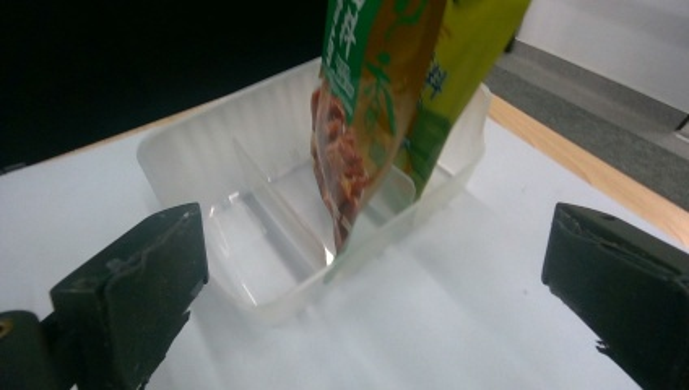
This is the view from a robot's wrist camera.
Measured point to point, the surface at <181, 88> and the surface at <200, 56> are 13.3 cm apart.
Of the surface at <309, 319> and the surface at <104, 112>, the camera is closer to the surface at <309, 319>.
Of the surface at <181, 88> and the surface at <267, 319>, the one in front from the camera's view is the surface at <267, 319>.
